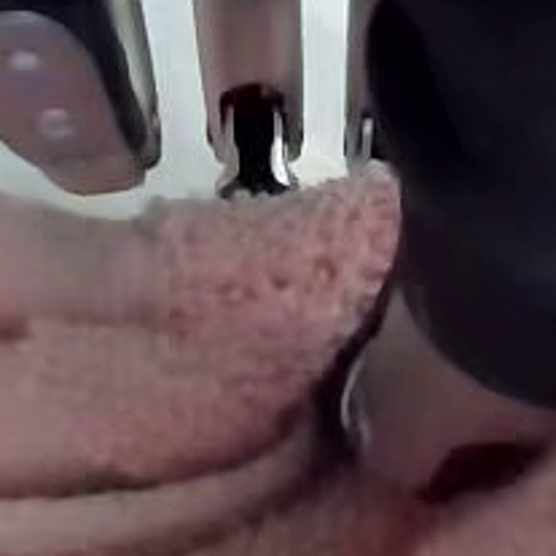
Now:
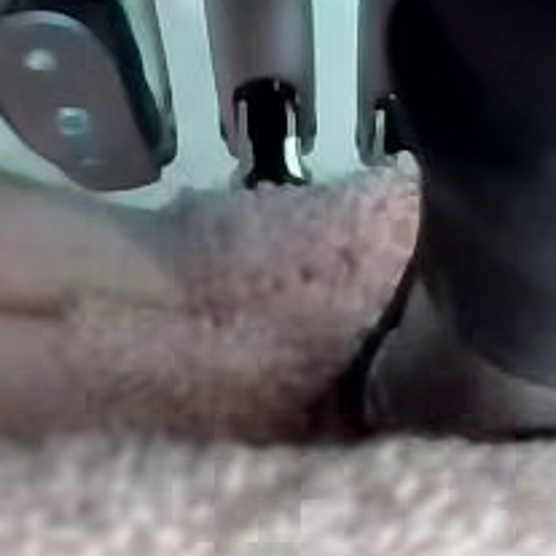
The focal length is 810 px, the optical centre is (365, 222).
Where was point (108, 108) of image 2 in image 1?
moved
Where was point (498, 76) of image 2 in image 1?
on the gripper
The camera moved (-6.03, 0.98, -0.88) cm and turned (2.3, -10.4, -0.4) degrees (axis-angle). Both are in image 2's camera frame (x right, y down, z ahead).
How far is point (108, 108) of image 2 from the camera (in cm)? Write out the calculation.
Match in image 1: it moved, so can't triangulate
Depth ~ 11.3 cm
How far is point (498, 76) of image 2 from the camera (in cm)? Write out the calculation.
Match in image 1: it moves with the camera, so can't triangulate
Depth ~ 7.0 cm
